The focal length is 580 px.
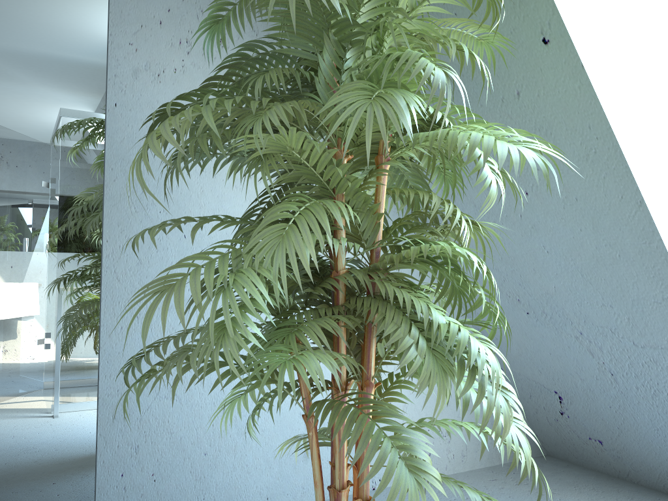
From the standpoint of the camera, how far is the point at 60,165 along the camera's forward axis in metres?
1.99

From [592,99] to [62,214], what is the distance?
174cm

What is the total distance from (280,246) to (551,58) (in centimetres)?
114

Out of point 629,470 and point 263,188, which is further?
point 629,470

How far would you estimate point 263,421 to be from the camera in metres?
2.30

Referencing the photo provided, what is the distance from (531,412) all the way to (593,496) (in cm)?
52

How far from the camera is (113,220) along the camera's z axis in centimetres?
205

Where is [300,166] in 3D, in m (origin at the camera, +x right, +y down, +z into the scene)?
(-0.07, -0.17, 1.16)

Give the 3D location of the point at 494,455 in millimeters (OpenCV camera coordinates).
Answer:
(800, 1025, 2889)

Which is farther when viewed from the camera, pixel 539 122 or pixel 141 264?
pixel 141 264

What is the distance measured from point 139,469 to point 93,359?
0.43 metres

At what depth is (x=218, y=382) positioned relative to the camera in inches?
46.8

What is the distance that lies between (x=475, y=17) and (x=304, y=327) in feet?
4.03

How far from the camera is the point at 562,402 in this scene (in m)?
2.68

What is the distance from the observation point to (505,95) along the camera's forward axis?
1.88 metres

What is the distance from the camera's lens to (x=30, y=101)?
1.96 m

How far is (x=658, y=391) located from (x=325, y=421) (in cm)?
130

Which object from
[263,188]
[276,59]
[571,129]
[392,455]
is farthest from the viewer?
[263,188]

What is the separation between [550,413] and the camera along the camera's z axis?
281 cm

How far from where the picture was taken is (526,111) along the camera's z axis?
1.86 meters

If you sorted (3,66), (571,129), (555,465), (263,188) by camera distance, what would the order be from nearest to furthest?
(571,129), (3,66), (263,188), (555,465)

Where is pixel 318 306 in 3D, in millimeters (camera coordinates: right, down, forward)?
(-32, 115, 1196)

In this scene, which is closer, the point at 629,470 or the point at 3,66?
the point at 3,66
